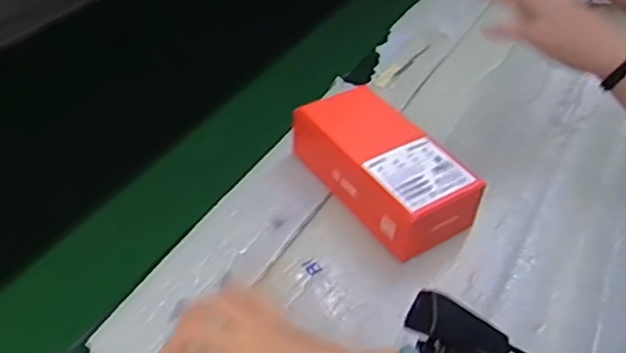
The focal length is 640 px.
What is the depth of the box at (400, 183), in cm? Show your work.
Edges: (319, 99), (456, 234)
Physical size ≈ 19.0 cm
Size in pixels = √((456 - 319)² + (234 - 99)²) = 192 px
Distance from the camera = focal length × physical size / size in pixels = 640 × 19.0 / 192 = 63.3 cm
